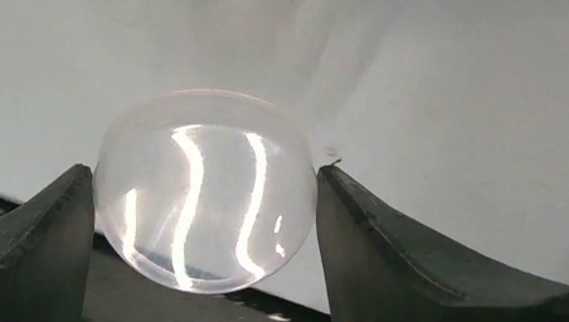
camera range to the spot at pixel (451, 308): 2.8 in
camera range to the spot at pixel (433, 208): 7.7 in
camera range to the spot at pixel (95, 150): 7.9 in
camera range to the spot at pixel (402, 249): 3.6 in
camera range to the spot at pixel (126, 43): 6.9 in
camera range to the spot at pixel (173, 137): 7.3 in
